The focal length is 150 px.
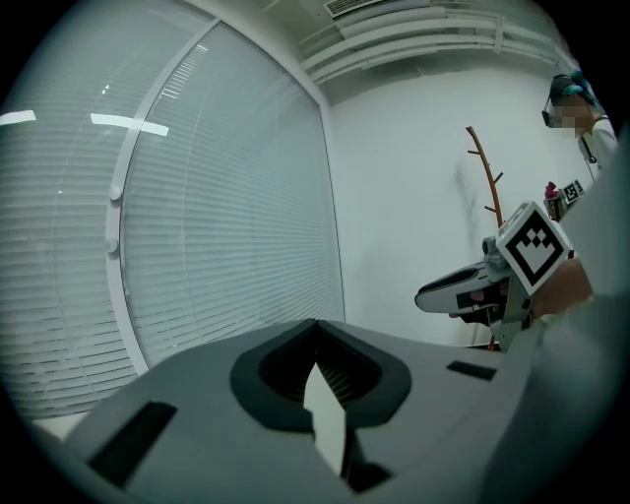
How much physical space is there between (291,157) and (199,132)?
1.475ft

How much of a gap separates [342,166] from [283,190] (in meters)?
0.688

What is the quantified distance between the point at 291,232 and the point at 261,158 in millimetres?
330

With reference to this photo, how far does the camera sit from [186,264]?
0.969ft

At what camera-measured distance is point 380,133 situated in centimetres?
97.1

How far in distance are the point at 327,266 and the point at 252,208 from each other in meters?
0.560

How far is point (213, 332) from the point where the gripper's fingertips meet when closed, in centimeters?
39.8

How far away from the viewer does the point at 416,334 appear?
2.827 ft

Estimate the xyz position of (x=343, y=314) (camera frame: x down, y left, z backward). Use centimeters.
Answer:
(47.8, -20.4, -103.4)

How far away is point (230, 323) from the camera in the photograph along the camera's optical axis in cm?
37.6

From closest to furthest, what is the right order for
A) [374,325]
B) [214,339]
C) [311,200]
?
[214,339] < [311,200] < [374,325]

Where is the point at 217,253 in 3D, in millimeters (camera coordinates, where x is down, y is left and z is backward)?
(10, 272, -367)

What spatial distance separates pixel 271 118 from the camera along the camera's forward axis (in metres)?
0.551

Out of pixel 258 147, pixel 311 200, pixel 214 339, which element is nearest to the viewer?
pixel 214 339

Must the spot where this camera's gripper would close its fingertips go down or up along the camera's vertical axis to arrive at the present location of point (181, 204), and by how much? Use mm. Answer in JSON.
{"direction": "up", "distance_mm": 167}

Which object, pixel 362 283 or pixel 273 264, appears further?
pixel 362 283

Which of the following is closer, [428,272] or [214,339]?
[214,339]

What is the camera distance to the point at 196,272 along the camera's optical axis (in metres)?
0.315

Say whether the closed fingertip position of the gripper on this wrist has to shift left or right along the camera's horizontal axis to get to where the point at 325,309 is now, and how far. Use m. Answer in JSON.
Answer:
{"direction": "right", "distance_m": 0.050}

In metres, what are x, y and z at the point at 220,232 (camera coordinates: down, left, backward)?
(-0.049, 0.269, -0.380)

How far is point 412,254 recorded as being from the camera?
35.28 inches

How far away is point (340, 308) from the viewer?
99.4 centimetres

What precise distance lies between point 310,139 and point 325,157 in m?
0.195

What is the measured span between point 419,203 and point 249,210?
1049mm

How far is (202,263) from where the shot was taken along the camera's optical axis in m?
0.330

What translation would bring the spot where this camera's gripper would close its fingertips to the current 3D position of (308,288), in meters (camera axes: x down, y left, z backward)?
(0.139, 0.041, -0.605)

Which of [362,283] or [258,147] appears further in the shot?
[362,283]
